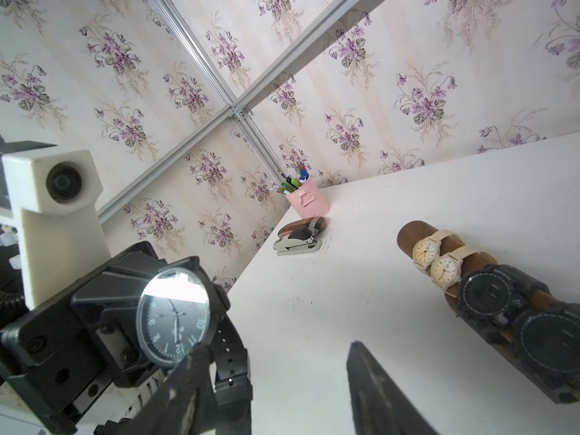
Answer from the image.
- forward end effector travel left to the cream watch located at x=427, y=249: 199 millimetres
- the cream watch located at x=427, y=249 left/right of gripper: right
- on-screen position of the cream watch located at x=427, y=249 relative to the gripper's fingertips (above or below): above
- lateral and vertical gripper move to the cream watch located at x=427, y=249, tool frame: 193 millimetres to the right, 87 millimetres down
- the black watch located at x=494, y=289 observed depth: 227 millimetres
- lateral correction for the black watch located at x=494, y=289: right
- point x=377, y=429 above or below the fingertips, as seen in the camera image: below
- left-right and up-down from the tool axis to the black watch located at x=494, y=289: 205 millimetres to the right, 71 millimetres down
